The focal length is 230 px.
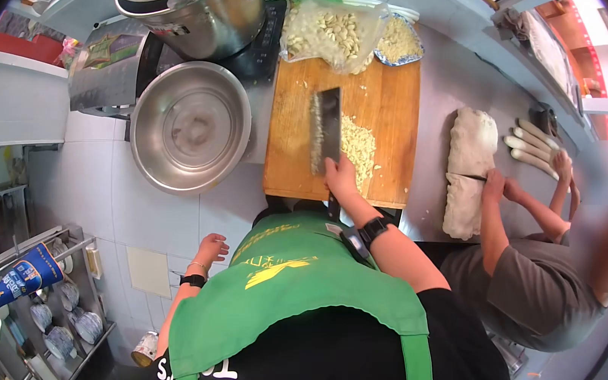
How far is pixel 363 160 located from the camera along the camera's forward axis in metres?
0.622

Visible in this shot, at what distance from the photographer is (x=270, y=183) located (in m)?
0.624

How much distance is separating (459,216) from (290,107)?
63.8 cm

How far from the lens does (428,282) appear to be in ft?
1.078

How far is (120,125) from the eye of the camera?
1.230 m

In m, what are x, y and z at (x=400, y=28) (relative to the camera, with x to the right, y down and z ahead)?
(0.304, -0.518, 0.562)

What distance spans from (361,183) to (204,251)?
1.533ft

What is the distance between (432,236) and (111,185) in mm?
1967

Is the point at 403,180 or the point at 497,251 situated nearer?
the point at 497,251

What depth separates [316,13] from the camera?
1.708 feet

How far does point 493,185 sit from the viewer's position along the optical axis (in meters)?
0.595

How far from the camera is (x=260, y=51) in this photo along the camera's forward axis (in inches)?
21.37

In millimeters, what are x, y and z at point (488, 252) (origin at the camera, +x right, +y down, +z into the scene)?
(472, 153, 438)

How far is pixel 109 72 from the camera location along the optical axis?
51.3 centimetres

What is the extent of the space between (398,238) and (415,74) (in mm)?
524

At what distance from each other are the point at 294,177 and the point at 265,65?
327mm

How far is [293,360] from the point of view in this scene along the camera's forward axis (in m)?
0.139

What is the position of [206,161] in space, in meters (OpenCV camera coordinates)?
(-0.273, -0.083, 0.610)

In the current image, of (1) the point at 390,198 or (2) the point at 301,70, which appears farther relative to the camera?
(1) the point at 390,198

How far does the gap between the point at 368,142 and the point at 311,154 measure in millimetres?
164
